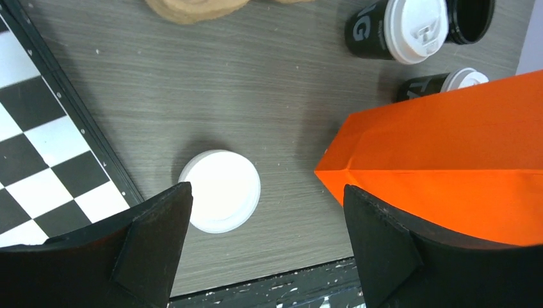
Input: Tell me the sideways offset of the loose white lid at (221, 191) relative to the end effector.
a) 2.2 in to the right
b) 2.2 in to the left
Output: b
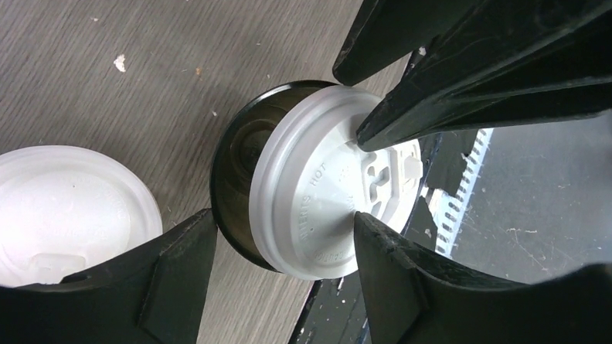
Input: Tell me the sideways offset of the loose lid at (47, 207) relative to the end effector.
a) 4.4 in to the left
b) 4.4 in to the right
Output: a
